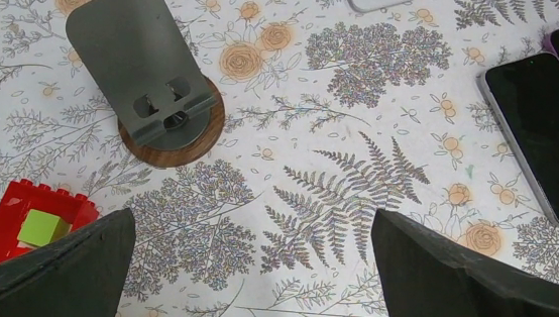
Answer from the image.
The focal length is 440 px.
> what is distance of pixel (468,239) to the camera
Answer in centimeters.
35.0 cm
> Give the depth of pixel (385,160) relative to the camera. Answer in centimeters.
37.1 cm
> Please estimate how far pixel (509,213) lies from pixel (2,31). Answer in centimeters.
48.7 cm
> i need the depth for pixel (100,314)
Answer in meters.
0.118 m
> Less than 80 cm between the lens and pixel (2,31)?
yes
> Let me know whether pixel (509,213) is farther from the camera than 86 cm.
no
